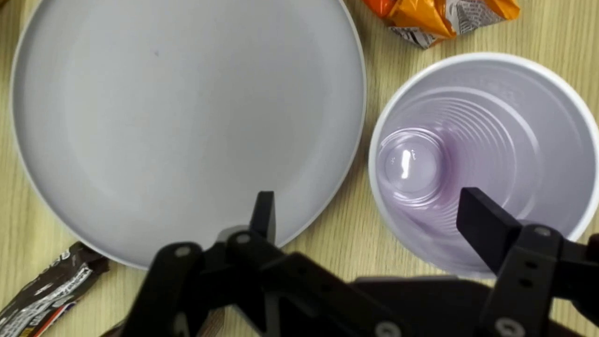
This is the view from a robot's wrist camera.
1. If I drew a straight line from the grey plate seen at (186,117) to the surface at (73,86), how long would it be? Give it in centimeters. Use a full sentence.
The distance from the grey plate seen at (186,117) to the surface at (73,86) is 9.4 centimeters.
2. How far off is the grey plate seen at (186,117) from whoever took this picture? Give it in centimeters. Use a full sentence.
The z-distance from the camera to the grey plate seen at (186,117) is 26.2 centimeters.
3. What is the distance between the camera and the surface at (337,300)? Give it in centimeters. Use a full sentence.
In this image, the depth of the surface at (337,300) is roughly 7.8 centimeters.
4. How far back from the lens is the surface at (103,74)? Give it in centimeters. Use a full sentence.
The camera is separated from the surface at (103,74) by 26.7 centimeters.
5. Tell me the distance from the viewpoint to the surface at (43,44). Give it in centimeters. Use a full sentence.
The z-distance from the camera to the surface at (43,44) is 26.3 centimeters.
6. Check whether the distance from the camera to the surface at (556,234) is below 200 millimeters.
Yes.
